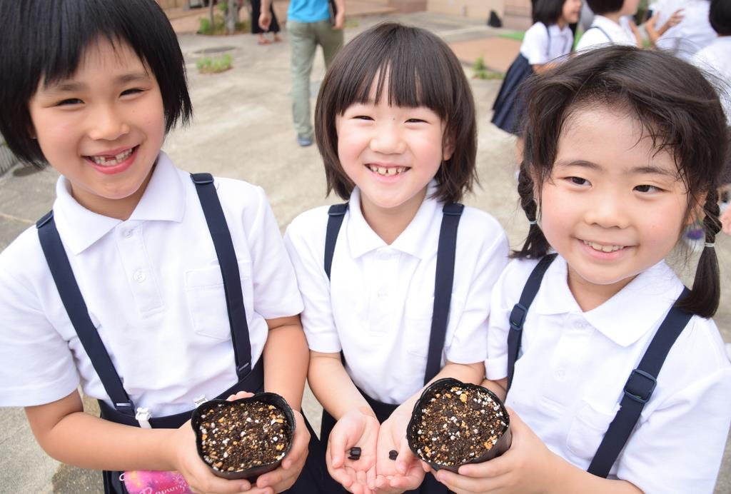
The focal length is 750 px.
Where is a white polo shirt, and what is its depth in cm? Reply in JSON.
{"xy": [394, 293], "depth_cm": 94.1}
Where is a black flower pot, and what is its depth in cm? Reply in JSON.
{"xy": [243, 435], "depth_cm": 76.9}
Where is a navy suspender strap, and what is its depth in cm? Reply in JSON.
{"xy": [81, 313], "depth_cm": 81.2}
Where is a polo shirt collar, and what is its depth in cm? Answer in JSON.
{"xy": [619, 307], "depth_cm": 82.4}
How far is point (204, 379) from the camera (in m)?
0.884
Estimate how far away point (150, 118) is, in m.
0.795
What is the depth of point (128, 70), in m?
0.769
